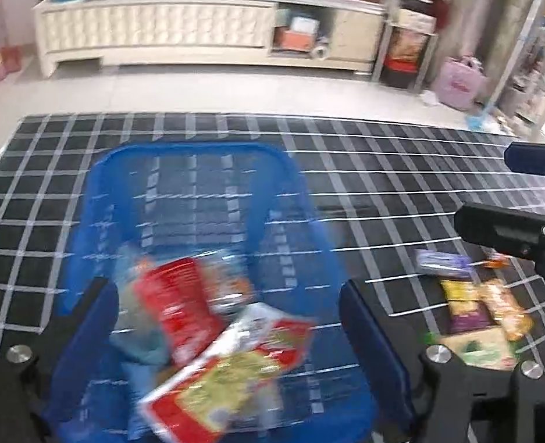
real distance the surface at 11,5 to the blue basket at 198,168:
2.009m
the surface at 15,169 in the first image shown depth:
0.410m
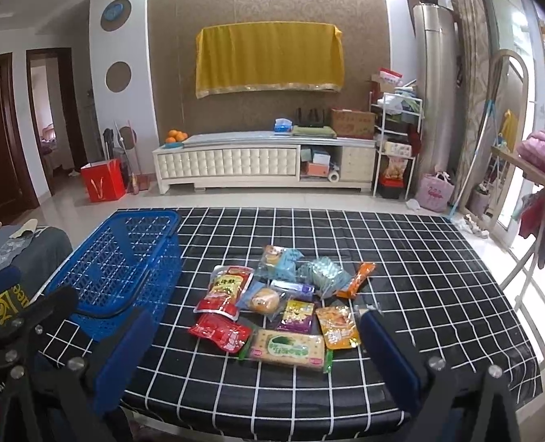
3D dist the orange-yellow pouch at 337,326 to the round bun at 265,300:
0.128m
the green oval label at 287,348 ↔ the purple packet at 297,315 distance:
0.068m
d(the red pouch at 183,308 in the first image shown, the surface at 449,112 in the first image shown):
1.931m
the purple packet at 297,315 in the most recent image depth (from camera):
0.383m
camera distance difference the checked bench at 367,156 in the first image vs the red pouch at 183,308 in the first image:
0.280m
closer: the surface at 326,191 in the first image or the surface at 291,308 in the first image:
The surface at 291,308 in the first image
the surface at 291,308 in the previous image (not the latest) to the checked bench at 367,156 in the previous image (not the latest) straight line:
0.347m
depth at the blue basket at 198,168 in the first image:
0.322m
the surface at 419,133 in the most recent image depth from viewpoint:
1.564m
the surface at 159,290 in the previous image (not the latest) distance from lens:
0.266m
